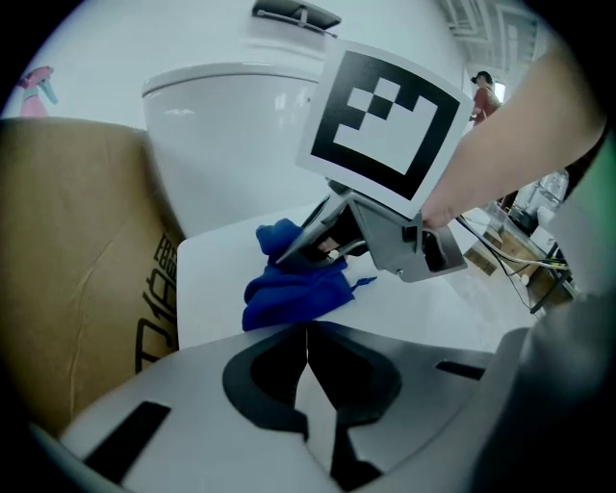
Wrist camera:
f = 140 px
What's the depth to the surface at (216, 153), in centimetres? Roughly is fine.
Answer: 20
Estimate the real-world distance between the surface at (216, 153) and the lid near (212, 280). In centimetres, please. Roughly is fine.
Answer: 21
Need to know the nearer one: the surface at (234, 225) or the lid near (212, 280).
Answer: lid near (212, 280)
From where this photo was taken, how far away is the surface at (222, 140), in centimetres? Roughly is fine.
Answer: 19
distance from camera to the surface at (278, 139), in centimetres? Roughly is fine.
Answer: 24
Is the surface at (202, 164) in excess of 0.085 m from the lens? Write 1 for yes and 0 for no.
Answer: 1
